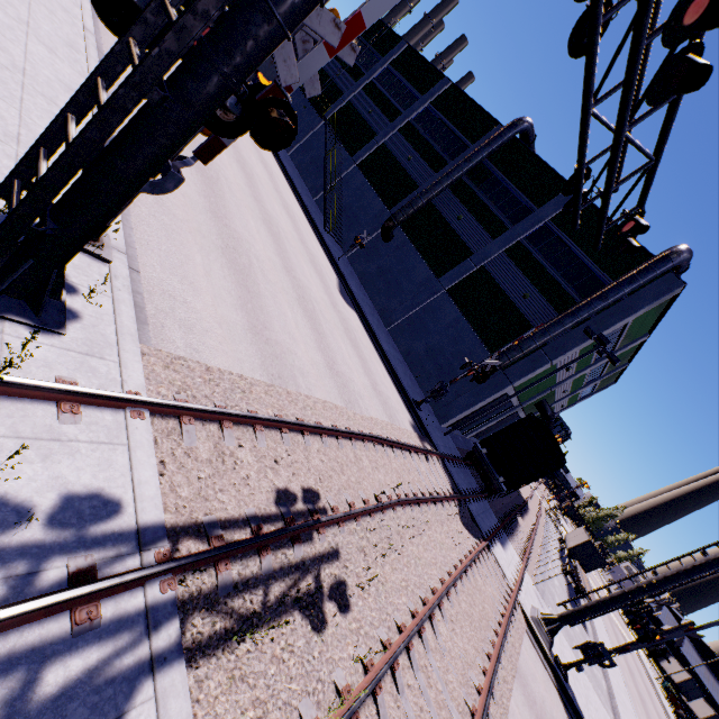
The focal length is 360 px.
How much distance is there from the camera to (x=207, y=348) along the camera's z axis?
7305 millimetres

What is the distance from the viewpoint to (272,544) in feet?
18.1

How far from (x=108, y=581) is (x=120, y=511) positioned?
0.78 meters

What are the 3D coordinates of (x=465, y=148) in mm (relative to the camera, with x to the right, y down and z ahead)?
(8200, -16269, 27766)

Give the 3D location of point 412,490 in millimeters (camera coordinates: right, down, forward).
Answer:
(1806, 4428, 12164)

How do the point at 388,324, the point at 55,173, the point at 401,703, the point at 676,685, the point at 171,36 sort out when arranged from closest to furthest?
1. the point at 171,36
2. the point at 55,173
3. the point at 401,703
4. the point at 388,324
5. the point at 676,685

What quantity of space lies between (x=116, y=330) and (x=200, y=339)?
6.79ft

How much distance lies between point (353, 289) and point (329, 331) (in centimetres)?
981

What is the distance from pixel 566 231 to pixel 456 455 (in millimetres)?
15491

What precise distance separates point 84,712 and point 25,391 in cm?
291

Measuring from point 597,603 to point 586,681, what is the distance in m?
5.96

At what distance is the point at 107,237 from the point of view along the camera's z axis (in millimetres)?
6098

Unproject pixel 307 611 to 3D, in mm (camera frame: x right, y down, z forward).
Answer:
(-796, 3842, 5477)

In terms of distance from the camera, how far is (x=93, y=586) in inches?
125

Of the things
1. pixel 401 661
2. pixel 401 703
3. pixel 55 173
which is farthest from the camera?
pixel 401 661

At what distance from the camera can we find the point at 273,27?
124 inches

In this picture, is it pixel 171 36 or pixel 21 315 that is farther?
pixel 21 315

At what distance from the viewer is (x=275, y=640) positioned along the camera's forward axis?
4.75 meters

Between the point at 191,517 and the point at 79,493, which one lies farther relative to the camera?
the point at 191,517

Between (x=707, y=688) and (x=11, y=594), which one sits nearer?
(x=11, y=594)

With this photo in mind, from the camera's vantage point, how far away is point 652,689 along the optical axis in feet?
136

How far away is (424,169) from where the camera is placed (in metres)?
28.9

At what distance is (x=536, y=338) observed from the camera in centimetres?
2017
